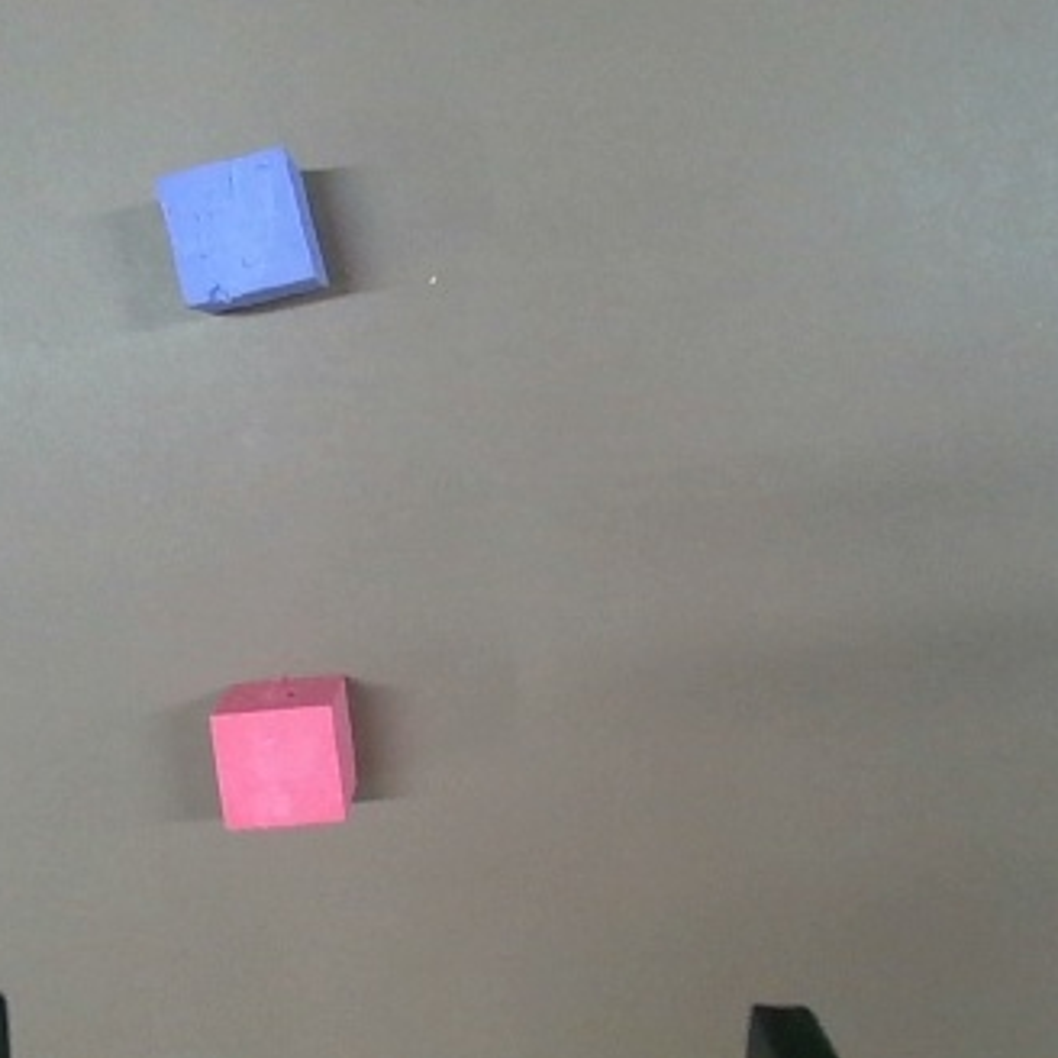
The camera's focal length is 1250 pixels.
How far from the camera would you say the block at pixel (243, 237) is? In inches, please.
22.2in
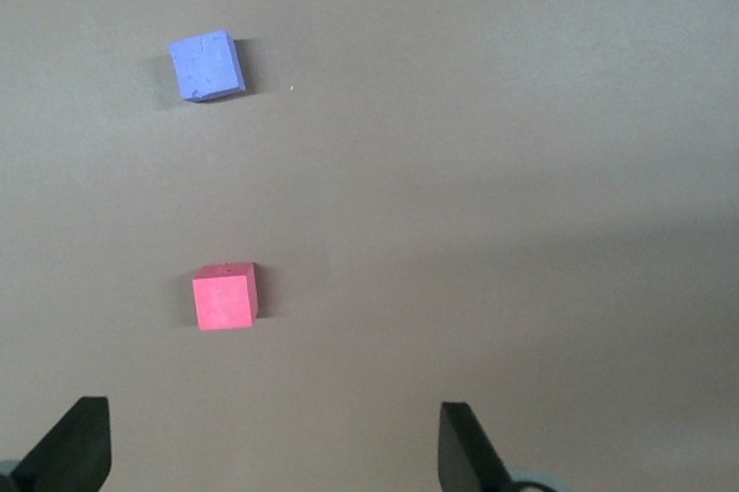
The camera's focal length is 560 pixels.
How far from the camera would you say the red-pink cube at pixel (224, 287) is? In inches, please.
24.1in
